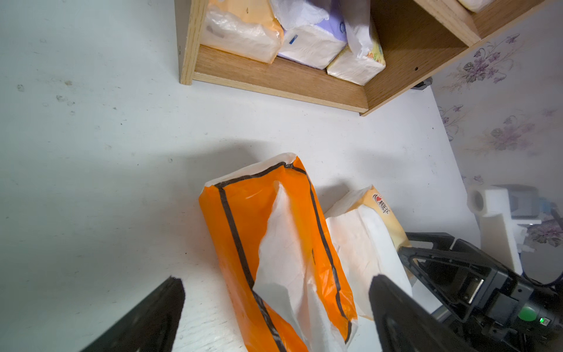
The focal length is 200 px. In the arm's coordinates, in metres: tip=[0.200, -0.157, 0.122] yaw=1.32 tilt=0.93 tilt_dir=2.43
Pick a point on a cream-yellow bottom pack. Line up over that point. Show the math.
Cream-yellow bottom pack: pixel (244, 33)
Going straight down, the gripper lands at: (247, 275)
Offset right in the picture ≈ -0.008 m
Offset up in the picture ≈ 0.217 m
Picture right, in the arm's axes = (cos(yaw), sin(yaw)) = (cos(1.32), sin(1.32)) = (0.248, 0.969)
Picture up, in the arm's axes = (-sin(yaw), cos(yaw)) = (-0.969, 0.248)
Move = offset right × picture right + offset up × picture up = -0.008 × (0.248, 0.969) + 0.217 × (-0.969, 0.248) = (-0.212, 0.046) m
Goal = tip + move = (0.200, -0.157) + (-0.212, 0.046) = (-0.012, -0.111) m
Distance to move = √((-0.212)² + 0.046²) = 0.217 m
Lined up before the move (within 0.02 m)? 0.217 ≥ 0.02, so no
